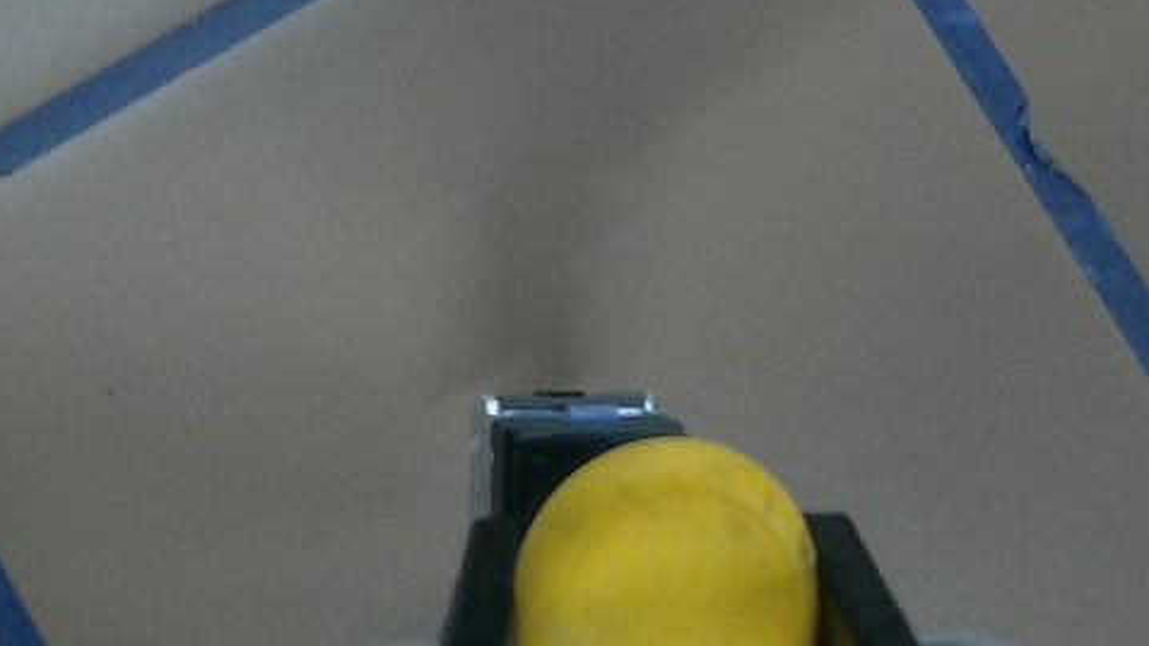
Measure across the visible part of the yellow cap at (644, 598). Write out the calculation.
Actual size: about 3.7 cm
Edge pixels: (516, 598), (815, 598)
Apparent size = 815 - 516 = 299 px
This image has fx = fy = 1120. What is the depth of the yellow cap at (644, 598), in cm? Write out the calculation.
Depth = focal length * actual size / apparent size = 1120 * 3.7 / 299 = 13.9 cm
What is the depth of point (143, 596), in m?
0.239
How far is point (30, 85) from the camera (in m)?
0.247
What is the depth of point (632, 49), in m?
0.246
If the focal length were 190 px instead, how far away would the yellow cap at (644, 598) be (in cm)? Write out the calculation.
Depth = focal length * actual size / apparent size = 190 * 3.7 / 299 = 2.4 cm
